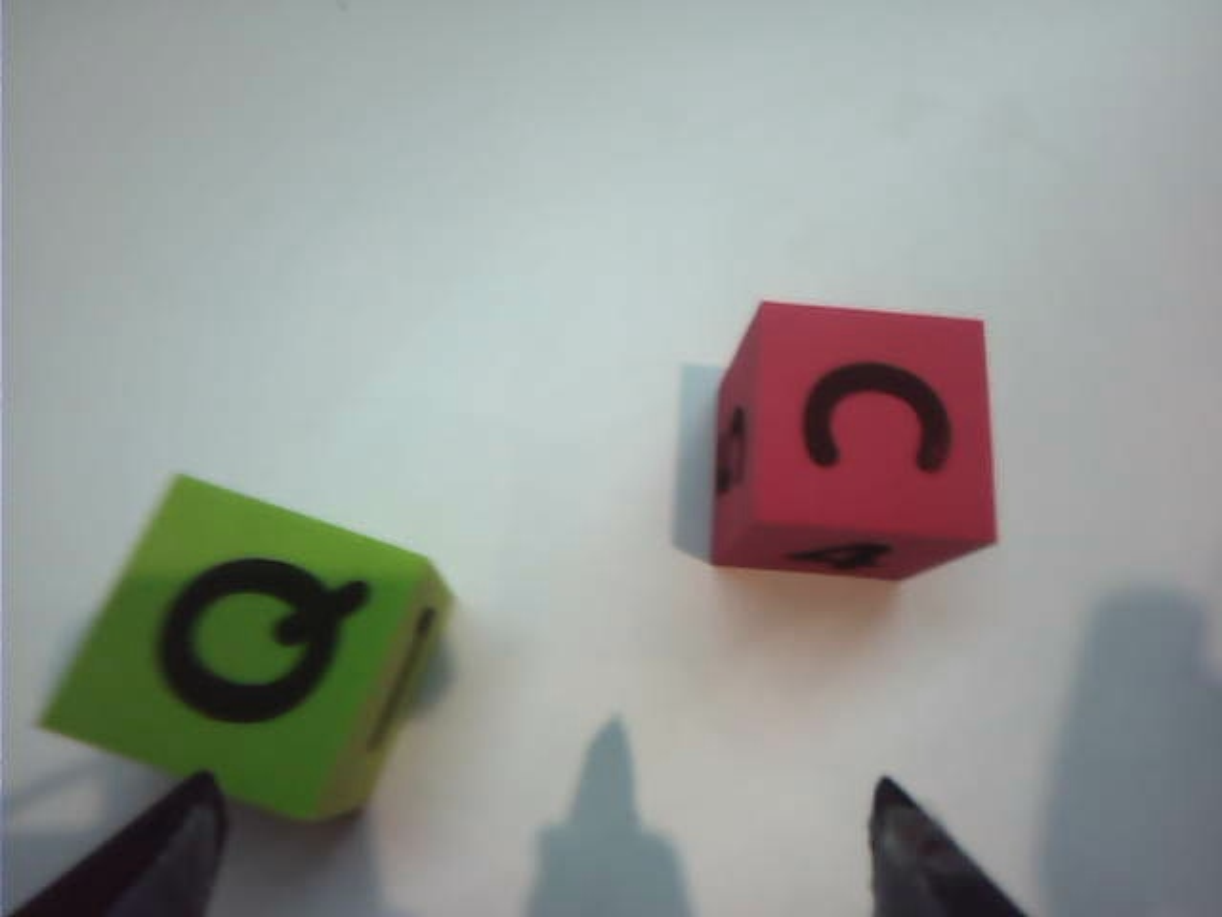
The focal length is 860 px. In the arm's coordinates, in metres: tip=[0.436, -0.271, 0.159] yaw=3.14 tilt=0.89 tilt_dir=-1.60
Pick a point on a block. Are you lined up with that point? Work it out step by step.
Block: pixel (854, 444)
Spot straight below the gripper: (566, 808)
Error right in the image ≈ 0.058 m
Error up in the image ≈ 0.072 m
Image right, in the arm's axes = (cos(yaw), sin(yaw)) = (cos(3.14), sin(3.14)) = (-1.000, 0.002)
Image up, in the arm's axes = (-sin(yaw), cos(yaw)) = (-0.002, -1.000)
Move = error right * image right + error up * image up = 0.058 * (-1.000, 0.002) + 0.072 * (-0.002, -1.000) = (-0.058, -0.072) m
Goal = tip + move = (0.436, -0.271) + (-0.058, -0.072) = (0.378, -0.343) m
Length of the move = sqrt((-0.058)^2 + (-0.072)^2) = 0.092 m
Lined up (within 0.02 m)? 0.092 >= 0.02, so no
